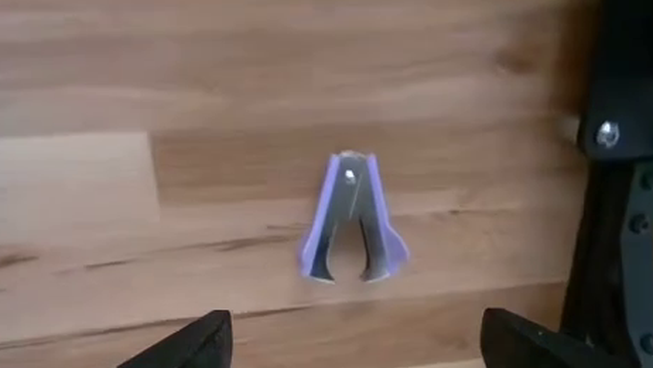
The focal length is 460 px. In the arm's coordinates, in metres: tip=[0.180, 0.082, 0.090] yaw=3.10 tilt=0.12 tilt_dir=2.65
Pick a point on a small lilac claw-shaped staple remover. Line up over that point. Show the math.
Small lilac claw-shaped staple remover: at (351, 200)
Spot straight below the gripper: (320, 199)
Gap right in the image ≈ 0.014 m
Gap up in the image ≈ -0.001 m
Image right, in the arm's axes = (cos(yaw), sin(yaw)) = (cos(3.10), sin(3.10)) = (-0.999, 0.042)
Image up, in the arm's axes = (-sin(yaw), cos(yaw)) = (-0.042, -0.999)
Move = gap right * image right + gap up * image up = 0.014 * (-0.999, 0.042) + (-0.001) * (-0.042, -0.999) = (-0.014, 0.002) m
New position = tip + move = (0.180, 0.082) + (-0.014, 0.002) = (0.166, 0.084) m
Distance to move = sqrt((-0.014)^2 + 0.002^2) = 0.014 m
Already lined up (within 0.02 m)? 0.014 < 0.02, so yes
